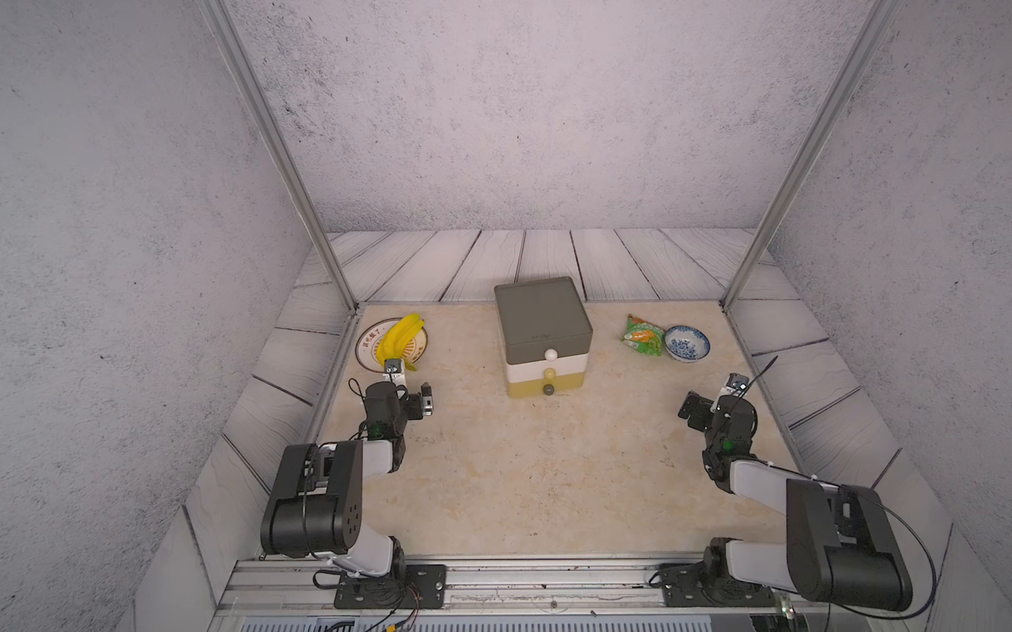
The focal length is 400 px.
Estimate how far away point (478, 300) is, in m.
1.27
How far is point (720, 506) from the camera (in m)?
0.85
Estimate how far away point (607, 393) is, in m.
1.03
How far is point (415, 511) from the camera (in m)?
0.84
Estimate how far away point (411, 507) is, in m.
0.85
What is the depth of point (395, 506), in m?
0.85
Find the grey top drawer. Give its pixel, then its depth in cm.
(542, 319), 91.1 cm
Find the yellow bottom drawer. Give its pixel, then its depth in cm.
(550, 386), 99.8 cm
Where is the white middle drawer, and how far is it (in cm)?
(566, 365), 94.5 cm
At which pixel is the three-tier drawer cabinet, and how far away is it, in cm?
(545, 326), 89.6 cm
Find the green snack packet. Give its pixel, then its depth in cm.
(643, 336), 108.3 cm
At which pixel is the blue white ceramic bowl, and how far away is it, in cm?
(682, 342), 111.7 cm
